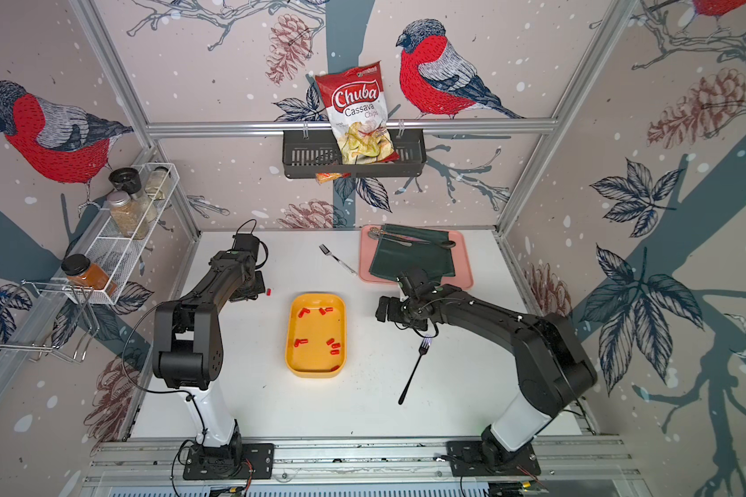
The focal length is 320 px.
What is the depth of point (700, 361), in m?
0.60
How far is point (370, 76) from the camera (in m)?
0.84
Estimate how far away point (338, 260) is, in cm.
113.2
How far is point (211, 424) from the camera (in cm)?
59.0
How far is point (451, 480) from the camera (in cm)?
72.5
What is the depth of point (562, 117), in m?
0.91
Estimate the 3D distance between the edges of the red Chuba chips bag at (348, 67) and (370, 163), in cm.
24.9
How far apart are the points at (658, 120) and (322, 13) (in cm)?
76.2
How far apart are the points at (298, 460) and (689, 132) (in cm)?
105.0
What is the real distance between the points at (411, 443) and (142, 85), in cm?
116.9
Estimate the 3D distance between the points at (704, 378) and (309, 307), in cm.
87.1
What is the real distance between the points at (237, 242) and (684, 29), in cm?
100.6
